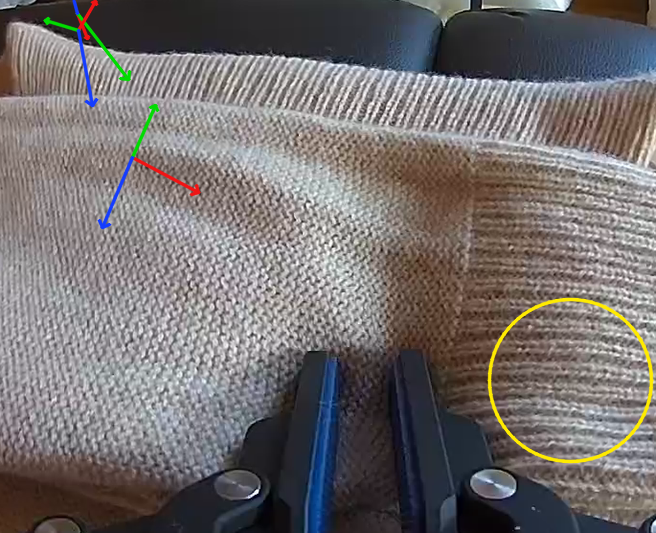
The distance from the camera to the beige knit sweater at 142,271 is 0.126 m.
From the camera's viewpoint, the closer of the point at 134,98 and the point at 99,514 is the point at 99,514.
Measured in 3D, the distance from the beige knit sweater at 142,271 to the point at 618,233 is 0.106 m.
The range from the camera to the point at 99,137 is 0.157 m.
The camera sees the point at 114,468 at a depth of 0.098 m.
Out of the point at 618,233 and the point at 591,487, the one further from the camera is the point at 618,233.
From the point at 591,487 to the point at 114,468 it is 0.084 m.
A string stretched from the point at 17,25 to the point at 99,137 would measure 0.101 m.
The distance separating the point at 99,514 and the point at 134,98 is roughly 0.122 m.
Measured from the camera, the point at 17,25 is 0.205 m away.
